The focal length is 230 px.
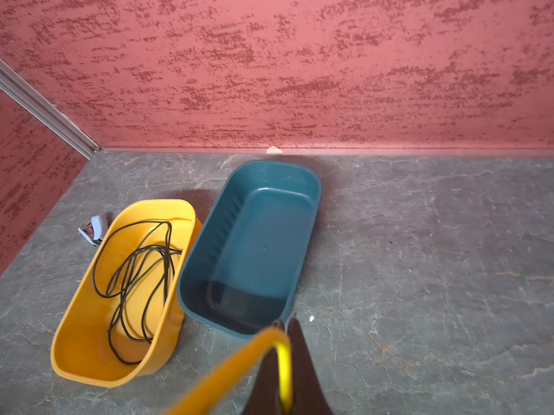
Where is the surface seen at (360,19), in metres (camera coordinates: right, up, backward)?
(0.106, 0.223, -0.287)

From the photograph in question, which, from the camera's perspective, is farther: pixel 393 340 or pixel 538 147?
pixel 538 147

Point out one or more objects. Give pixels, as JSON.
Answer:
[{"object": "yellow cable", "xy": [283, 359]}, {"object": "black cord", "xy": [141, 273]}]

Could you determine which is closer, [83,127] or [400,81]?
[400,81]

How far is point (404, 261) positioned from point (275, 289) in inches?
7.49

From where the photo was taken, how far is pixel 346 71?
34.5cm

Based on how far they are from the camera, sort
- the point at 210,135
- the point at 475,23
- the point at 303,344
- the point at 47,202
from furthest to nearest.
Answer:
the point at 47,202, the point at 210,135, the point at 475,23, the point at 303,344

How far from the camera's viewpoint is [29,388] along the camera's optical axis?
376 mm

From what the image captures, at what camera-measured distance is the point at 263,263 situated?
14.88 inches

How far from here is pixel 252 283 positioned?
1.206ft

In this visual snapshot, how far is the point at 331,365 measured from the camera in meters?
0.294

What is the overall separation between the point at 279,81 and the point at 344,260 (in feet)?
0.953

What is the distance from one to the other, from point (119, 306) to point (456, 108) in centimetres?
61.4

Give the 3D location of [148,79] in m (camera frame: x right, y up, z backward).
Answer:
(-0.247, 0.231, -0.450)

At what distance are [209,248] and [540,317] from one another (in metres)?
0.430

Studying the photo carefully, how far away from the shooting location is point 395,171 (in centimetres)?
40.3

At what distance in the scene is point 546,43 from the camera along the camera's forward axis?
26.4 centimetres

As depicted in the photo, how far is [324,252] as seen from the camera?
1.198 feet
